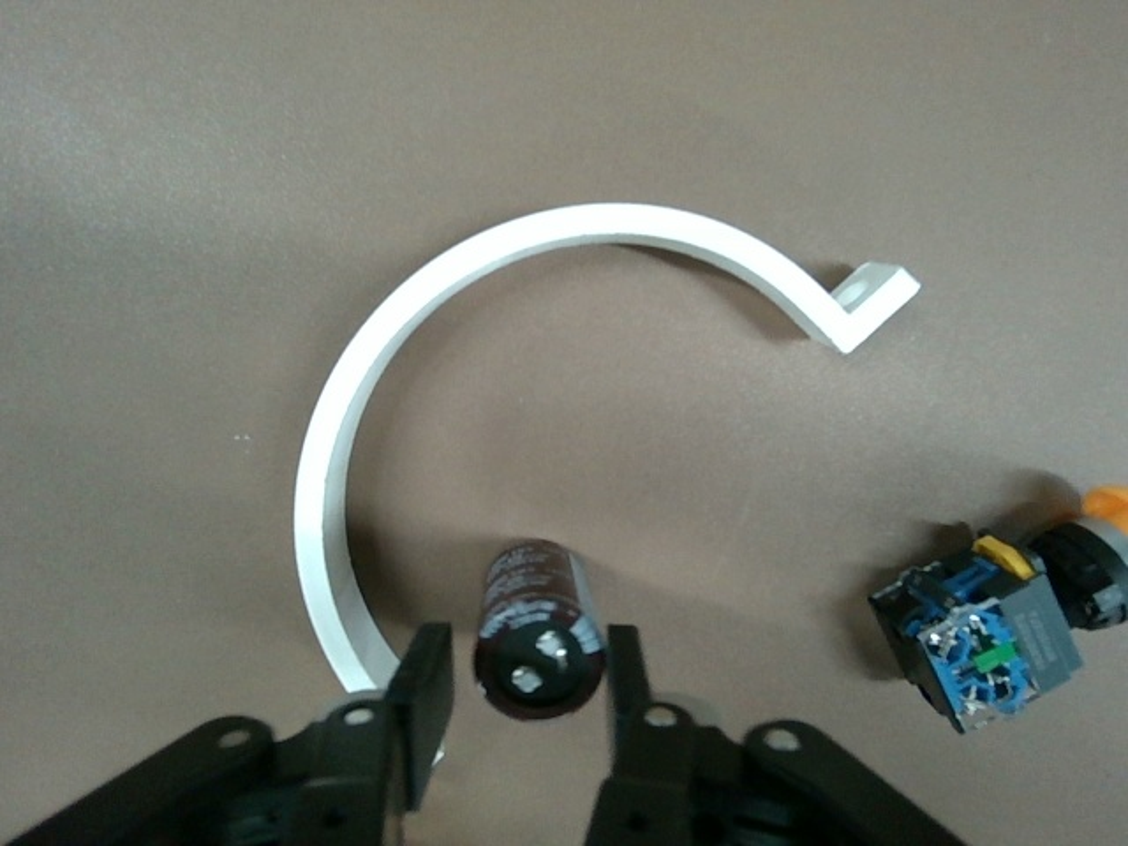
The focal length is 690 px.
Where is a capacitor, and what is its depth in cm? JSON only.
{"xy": [529, 608], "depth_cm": 14.6}
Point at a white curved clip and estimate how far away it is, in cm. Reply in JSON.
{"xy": [321, 459], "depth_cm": 16.2}
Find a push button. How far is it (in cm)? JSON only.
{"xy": [996, 644], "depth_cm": 17.5}
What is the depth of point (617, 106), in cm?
17.8
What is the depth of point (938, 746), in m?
0.213
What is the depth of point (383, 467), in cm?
18.6
